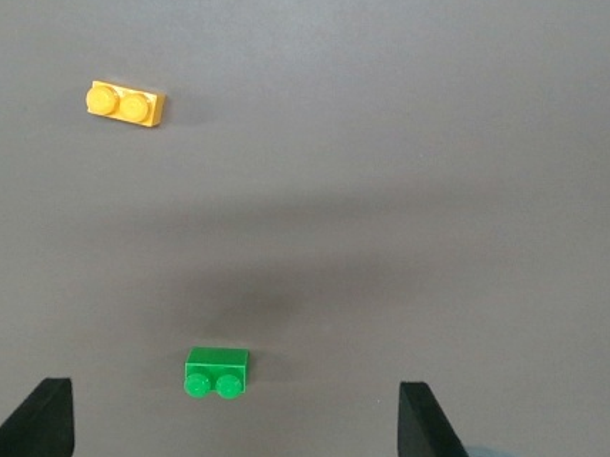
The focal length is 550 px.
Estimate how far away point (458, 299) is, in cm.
58.3
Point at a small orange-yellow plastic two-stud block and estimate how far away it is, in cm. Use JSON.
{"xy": [131, 106], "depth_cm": 51.1}
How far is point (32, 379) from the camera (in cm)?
60.9
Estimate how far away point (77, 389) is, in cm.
60.9
